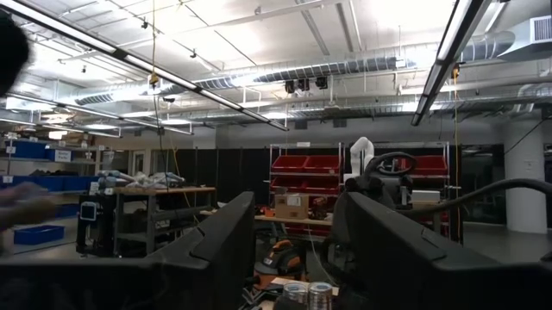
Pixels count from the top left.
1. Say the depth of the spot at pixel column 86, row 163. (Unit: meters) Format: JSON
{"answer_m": 4.994}
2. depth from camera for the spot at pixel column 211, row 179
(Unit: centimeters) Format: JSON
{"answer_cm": 517.0}
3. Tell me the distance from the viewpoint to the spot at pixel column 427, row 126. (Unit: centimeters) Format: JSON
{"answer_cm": 477.9}
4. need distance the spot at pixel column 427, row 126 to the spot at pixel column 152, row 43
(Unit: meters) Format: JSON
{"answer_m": 4.488}
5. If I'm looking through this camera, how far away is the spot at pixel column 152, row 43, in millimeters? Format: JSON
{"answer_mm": 3677}
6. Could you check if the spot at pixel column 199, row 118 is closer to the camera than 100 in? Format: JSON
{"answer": false}
